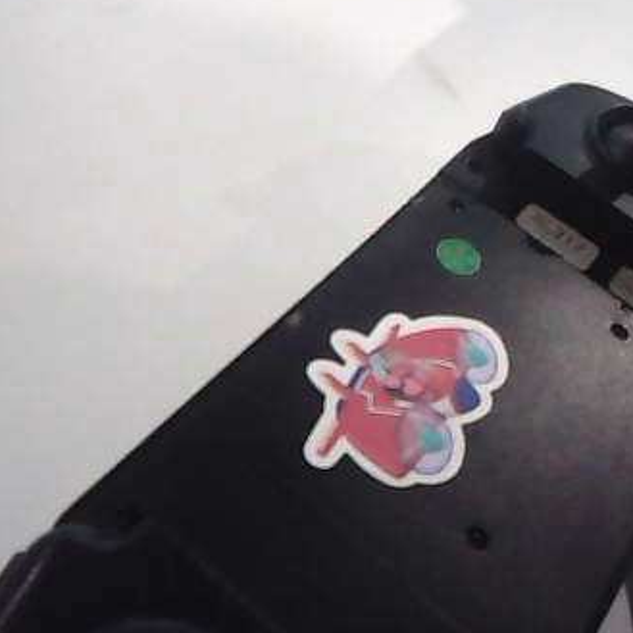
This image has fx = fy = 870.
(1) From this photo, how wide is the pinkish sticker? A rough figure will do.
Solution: approximately 4 cm
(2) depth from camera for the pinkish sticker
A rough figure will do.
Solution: approximately 18 cm
